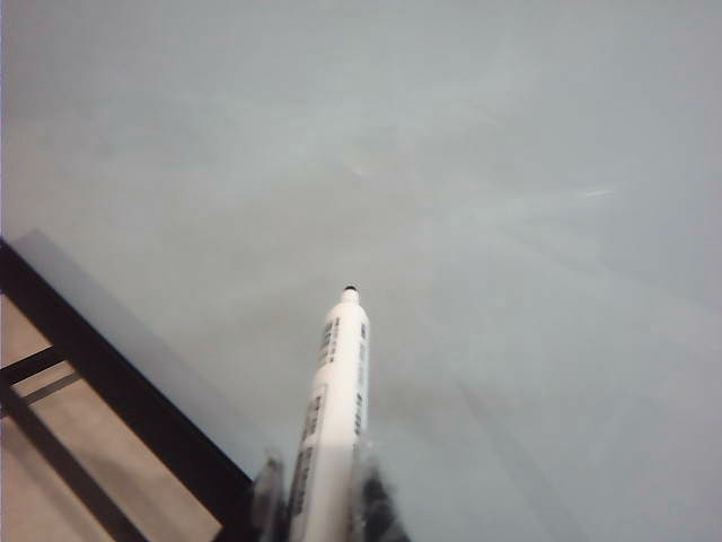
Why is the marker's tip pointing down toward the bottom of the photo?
It isn't; the tip points up.

What is the distance between the camera and the pen at <329, 434>?
11.6 cm

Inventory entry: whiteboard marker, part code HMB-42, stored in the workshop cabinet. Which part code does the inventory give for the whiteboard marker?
The inventory gives the part code HMB-42.

Say the depth of point <331, 408>.
12.3 cm

How far off is point <336, 396> from whoever took this picture?
12.7 cm

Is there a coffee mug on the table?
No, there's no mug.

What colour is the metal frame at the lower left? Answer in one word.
Black

